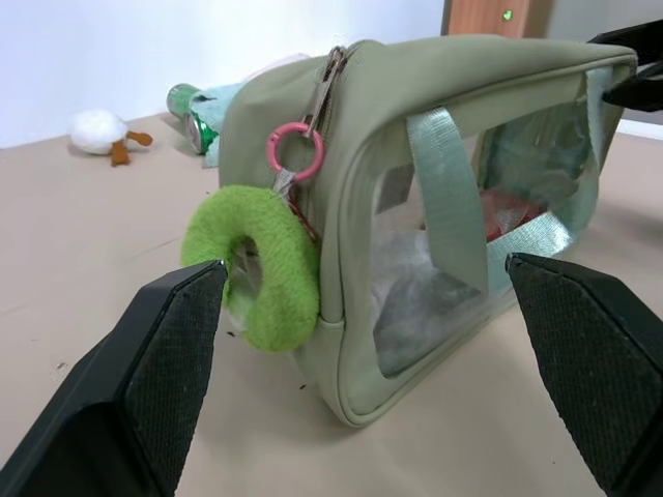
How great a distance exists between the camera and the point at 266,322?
0.472 ft

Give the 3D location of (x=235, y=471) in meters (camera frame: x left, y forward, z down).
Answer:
(0.042, 0.176, 0.097)

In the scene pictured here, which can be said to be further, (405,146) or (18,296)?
(18,296)

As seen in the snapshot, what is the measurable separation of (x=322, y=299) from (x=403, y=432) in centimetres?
8.9

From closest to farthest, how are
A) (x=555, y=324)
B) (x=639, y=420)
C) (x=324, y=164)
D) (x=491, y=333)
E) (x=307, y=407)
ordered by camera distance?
(x=639, y=420) → (x=555, y=324) → (x=324, y=164) → (x=307, y=407) → (x=491, y=333)

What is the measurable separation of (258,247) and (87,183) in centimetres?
37.5

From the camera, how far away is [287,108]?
157mm

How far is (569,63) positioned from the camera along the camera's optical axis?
200 millimetres

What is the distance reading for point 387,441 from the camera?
188mm

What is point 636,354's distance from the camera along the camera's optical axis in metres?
0.061

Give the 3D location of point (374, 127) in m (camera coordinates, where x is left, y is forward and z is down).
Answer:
(-0.013, 0.132, -0.039)

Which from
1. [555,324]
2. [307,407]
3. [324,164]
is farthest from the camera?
[307,407]

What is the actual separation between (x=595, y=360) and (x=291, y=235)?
0.095 metres

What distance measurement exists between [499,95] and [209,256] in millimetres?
135

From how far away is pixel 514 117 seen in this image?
0.181 m

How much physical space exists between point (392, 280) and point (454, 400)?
77mm

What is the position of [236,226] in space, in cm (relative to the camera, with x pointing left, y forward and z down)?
(3.5, 14.9, -0.8)

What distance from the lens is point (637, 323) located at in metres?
0.064

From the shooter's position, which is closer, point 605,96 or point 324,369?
point 324,369

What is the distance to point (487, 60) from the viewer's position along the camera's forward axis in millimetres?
159

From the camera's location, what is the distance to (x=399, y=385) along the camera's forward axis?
0.669 ft

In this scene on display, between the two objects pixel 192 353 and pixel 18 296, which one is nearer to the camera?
pixel 192 353
